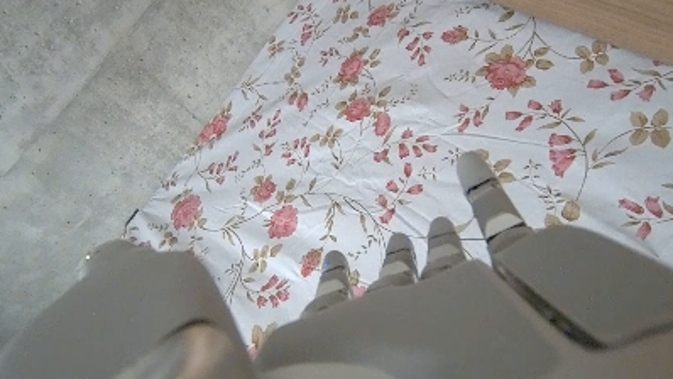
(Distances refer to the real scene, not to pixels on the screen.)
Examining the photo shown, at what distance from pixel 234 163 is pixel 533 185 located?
1.850 feet

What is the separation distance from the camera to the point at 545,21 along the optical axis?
0.585 m

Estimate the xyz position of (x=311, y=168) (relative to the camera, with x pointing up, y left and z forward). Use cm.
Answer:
(3.5, 4.6, 68.5)

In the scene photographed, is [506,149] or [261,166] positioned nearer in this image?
[506,149]

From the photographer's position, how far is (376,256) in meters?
0.545

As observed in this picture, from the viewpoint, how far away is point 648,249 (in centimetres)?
40.7

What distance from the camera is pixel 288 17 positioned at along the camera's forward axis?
3.086 feet

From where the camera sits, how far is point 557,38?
56.6cm

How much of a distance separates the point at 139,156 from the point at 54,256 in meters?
0.337

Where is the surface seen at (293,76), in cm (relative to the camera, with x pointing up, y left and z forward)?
(22.7, 9.7, 82.8)

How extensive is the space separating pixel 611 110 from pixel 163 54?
0.886m

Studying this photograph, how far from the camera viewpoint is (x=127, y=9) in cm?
80.3

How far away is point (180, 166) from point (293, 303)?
49.4 centimetres

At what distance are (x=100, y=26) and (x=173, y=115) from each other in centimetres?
24.9

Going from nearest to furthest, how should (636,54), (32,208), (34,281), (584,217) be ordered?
1. (584,217)
2. (636,54)
3. (32,208)
4. (34,281)

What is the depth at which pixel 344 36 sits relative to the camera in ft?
2.646

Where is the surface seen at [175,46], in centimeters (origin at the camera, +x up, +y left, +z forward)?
(31.7, 39.2, 89.9)

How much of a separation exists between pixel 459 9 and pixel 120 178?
886mm

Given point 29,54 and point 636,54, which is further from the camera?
point 29,54

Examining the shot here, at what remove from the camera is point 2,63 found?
0.717 meters

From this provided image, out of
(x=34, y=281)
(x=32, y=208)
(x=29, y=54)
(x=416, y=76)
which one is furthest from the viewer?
(x=34, y=281)

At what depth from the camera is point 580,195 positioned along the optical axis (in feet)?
1.510

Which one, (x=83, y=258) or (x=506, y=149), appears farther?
(x=83, y=258)
